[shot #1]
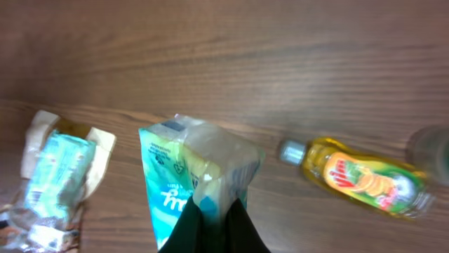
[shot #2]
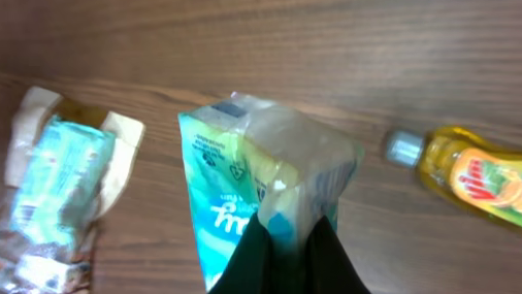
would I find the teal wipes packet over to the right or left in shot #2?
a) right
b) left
b)
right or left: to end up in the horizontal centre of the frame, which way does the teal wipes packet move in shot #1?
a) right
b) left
a)
